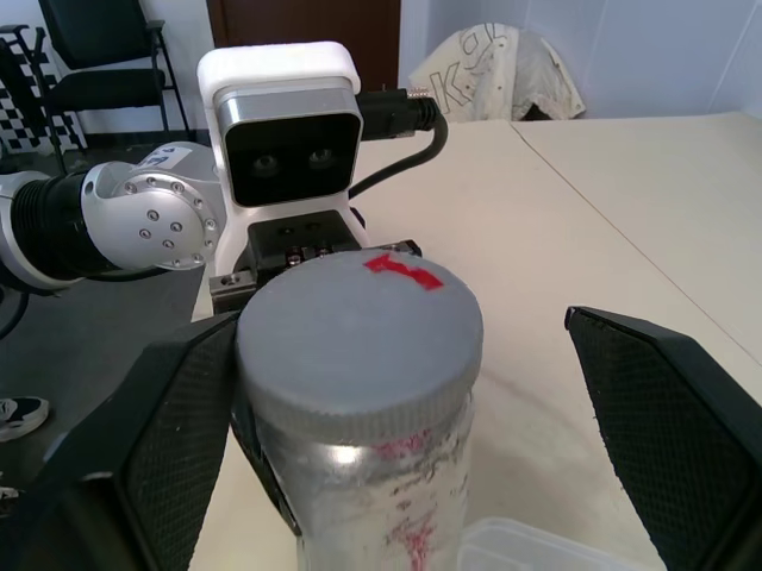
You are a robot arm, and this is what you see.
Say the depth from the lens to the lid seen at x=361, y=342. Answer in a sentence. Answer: I'd estimate 8.6 cm.
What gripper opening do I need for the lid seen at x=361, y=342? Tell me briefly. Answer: Around 4.5 cm across.
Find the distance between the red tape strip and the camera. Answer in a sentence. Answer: The depth is 9.8 cm.
